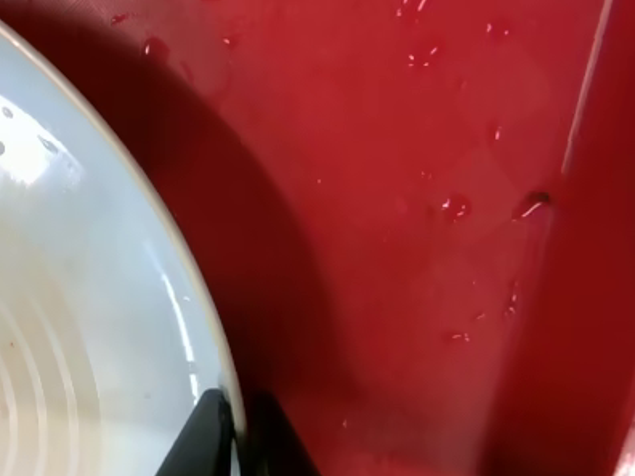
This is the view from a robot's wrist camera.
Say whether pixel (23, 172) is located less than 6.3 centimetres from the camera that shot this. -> No.
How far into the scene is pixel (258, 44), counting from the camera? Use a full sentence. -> Looking through the camera, pixel (258, 44) is about 8.7 centimetres away.
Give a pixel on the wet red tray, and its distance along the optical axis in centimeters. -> (420, 177), 9.0 centimetres
